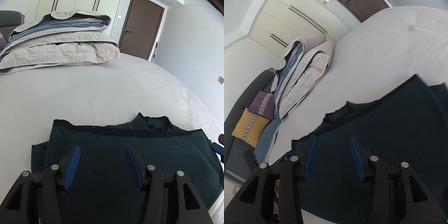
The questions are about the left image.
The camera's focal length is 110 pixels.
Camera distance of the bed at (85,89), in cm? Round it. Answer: 32 centimeters
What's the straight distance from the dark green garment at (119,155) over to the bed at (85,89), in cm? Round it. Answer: 24 centimeters
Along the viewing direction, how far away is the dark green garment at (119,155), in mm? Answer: 161 millimeters
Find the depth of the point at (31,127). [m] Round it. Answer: 0.17 meters
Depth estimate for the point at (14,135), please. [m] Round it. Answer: 0.14 meters
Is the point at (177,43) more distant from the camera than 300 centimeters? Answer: no
